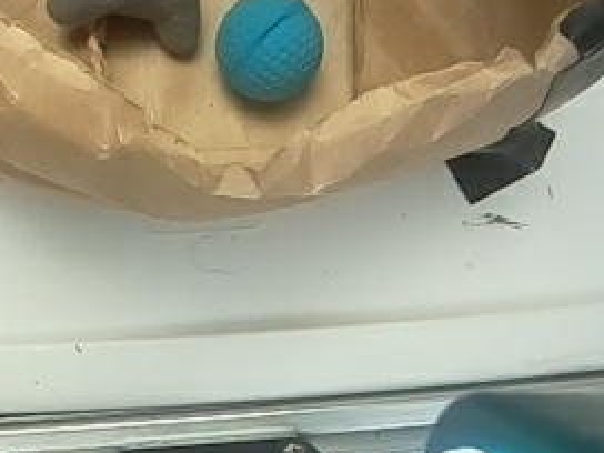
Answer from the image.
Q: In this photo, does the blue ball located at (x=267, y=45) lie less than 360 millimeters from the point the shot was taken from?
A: Yep.
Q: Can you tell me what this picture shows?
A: A crumpled brown paper bag or liner with a dimpled blue ball and a grey object inside sits on a white surface, with a bit of black material beside it.
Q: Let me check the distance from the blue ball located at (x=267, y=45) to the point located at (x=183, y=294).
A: 99 millimeters.
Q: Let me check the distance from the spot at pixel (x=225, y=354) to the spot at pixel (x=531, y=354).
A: 121 millimeters.
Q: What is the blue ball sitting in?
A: An open brown paper bag or liner.
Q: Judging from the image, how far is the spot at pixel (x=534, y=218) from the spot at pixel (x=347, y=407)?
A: 106 millimeters.
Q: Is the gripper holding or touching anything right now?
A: Nothing that can be seen.
